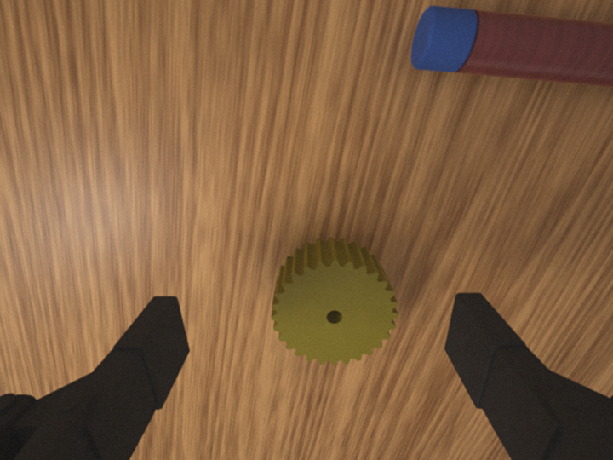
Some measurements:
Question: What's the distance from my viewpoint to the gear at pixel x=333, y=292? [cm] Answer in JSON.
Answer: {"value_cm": 11.9}

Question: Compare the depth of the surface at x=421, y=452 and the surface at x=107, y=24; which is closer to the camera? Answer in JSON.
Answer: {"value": "surface at x=107, y=24"}

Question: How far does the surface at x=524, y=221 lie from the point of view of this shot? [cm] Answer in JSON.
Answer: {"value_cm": 13.2}

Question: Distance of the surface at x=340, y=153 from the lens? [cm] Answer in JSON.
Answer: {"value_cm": 12.1}

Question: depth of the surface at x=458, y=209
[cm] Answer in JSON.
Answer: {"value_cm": 13.0}

